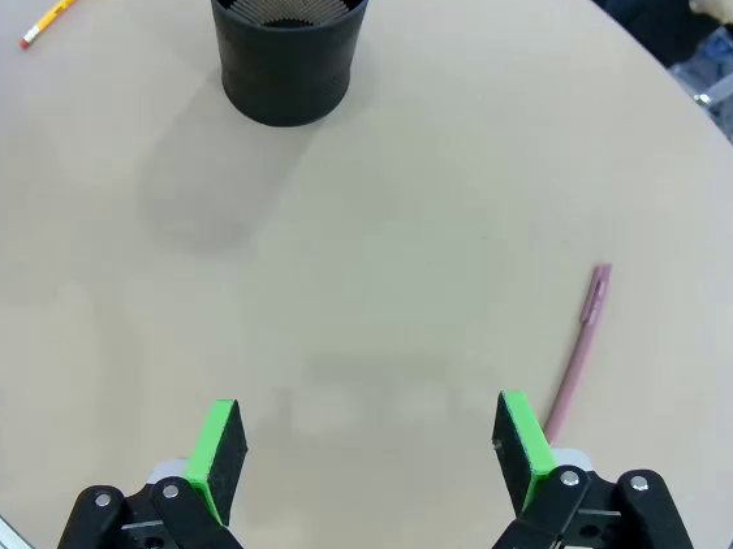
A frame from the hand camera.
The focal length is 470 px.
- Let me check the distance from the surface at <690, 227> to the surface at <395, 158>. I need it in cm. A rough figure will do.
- 25 centimetres
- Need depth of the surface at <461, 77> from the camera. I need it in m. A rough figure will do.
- 0.30 metres
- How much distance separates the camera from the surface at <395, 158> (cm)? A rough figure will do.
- 28 centimetres
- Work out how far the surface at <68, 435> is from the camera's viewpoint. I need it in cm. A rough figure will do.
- 23 centimetres
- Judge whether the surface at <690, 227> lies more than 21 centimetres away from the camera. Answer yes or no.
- yes
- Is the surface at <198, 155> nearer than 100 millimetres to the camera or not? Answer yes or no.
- no
